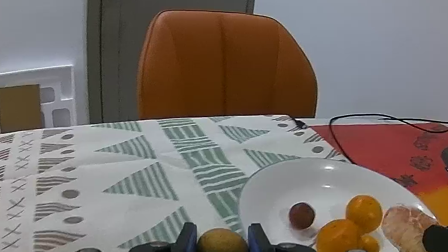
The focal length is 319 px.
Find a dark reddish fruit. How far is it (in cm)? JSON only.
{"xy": [302, 215], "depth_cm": 28.4}
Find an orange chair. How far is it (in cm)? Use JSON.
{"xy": [225, 66], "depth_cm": 77.0}
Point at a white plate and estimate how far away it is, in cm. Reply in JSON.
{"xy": [270, 186], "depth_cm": 31.0}
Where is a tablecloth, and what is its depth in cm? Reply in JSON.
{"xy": [13, 186], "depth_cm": 29.7}
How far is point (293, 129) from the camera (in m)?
0.50
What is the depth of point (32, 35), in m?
1.27
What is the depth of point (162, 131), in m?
0.45
